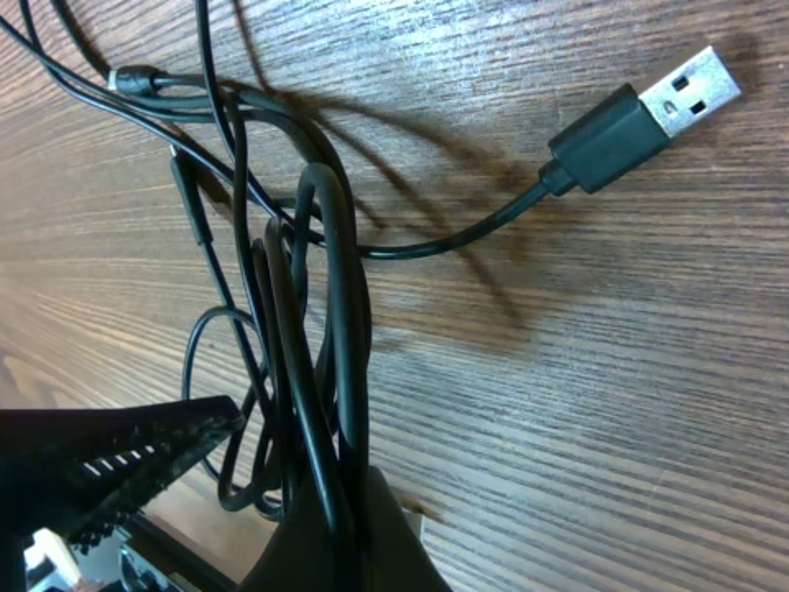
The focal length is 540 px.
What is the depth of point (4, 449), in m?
0.145
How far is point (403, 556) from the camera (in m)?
0.062
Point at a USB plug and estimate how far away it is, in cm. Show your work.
Pixel: (625, 130)
Opposite edges: (613, 93), (653, 154)
Apparent size = sqrt((653 - 613)**2 + (154 - 93)**2) = 73 px
Physical size ~ 1.3 cm
Distance from the camera = focal length * physical size / apparent size = 540 * 1.3 / 73 = 9.6 cm
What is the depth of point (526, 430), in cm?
15.8
